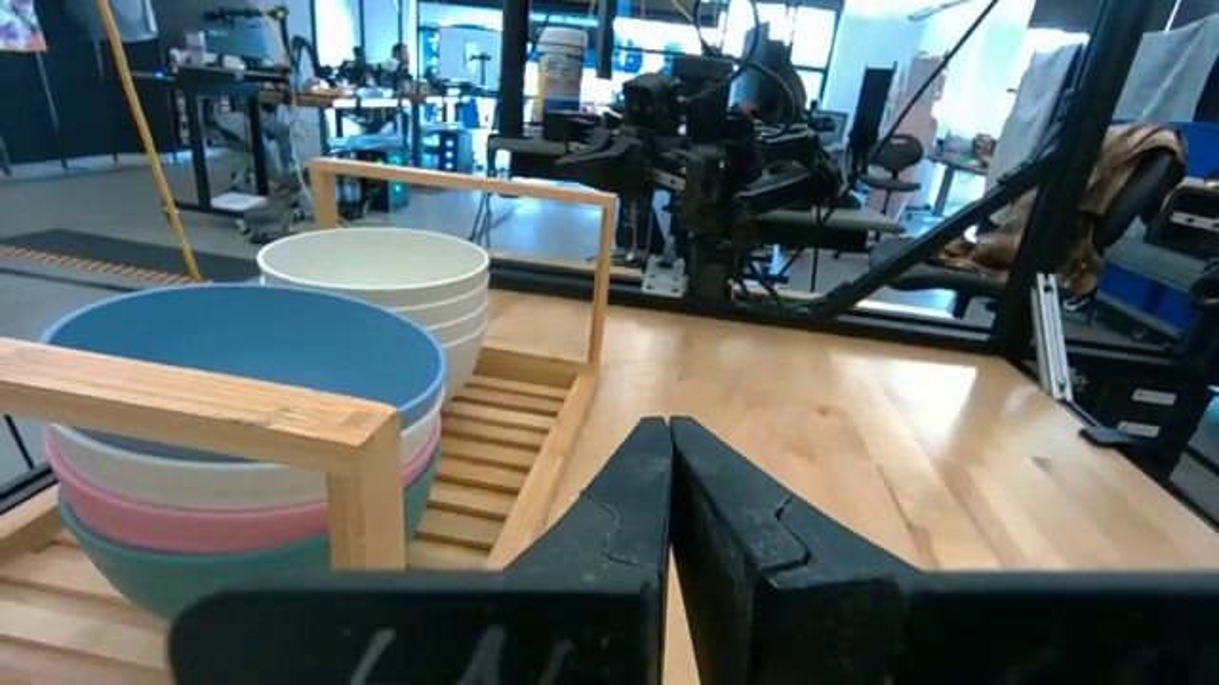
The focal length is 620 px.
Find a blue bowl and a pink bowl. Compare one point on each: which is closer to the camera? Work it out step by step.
Blue bowl: at (290, 335), depth: about 30.9 cm
Pink bowl: at (187, 531), depth: about 19.7 cm
Compare the depths: 19.7 < 30.9
Closer: pink bowl
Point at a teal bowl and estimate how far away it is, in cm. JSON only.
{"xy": [159, 579], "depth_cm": 20.2}
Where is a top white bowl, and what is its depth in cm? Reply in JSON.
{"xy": [400, 267], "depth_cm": 46.3}
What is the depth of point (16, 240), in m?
3.089
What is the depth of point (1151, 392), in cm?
73.7
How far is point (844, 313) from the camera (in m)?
0.771
